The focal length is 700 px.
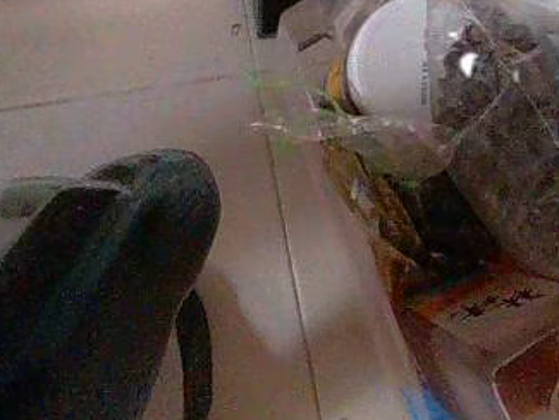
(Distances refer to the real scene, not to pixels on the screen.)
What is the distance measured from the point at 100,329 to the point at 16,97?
501mm

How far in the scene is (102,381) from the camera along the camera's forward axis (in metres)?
0.077

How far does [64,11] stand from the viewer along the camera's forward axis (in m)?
0.538

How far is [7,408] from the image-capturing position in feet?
0.209

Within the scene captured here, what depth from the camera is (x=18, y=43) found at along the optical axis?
21.05 inches

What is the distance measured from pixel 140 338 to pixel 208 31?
486 millimetres

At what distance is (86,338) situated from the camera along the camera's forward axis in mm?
72

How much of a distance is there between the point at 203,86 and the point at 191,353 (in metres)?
0.202

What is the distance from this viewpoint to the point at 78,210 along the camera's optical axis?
77mm

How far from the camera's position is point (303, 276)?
55.7 cm

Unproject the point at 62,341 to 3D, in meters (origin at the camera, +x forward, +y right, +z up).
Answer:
(0.068, -0.019, -0.012)

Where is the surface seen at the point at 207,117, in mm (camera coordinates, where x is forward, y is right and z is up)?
(547, -55, 72)

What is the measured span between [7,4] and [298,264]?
11.56 inches

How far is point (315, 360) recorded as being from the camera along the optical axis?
55.7 centimetres

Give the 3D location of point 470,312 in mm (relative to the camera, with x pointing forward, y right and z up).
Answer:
(290, 80, -43)

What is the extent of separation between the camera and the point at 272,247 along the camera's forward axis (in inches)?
21.83
